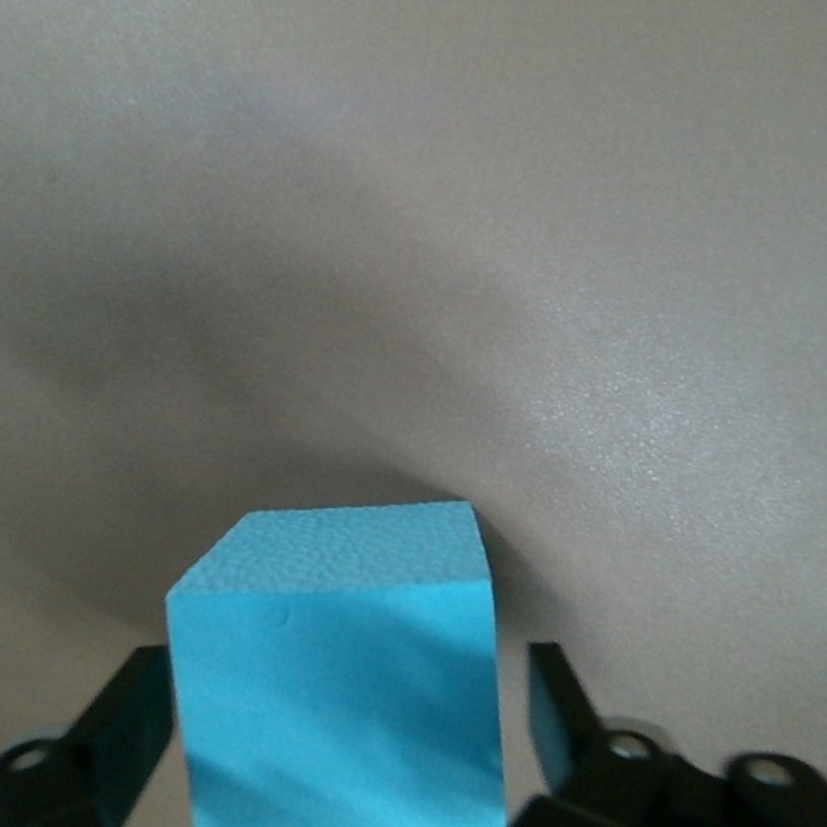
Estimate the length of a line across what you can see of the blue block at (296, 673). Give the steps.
Actual size ≈ 5.6 cm
Edges: (174, 680), (494, 663)
Size in the image = √((494 − 174)² + (680 − 663)²) = 320 px
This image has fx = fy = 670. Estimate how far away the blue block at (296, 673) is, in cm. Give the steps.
Depth = focal length × actual size / size in the image = 670 × 5.6 / 320 = 11.7 cm
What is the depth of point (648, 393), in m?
0.17
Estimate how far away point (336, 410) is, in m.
0.17
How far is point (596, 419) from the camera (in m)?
0.17
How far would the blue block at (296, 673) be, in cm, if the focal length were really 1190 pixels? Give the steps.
Depth = focal length × actual size / size in the image = 1190 × 5.6 / 320 = 20.8 cm
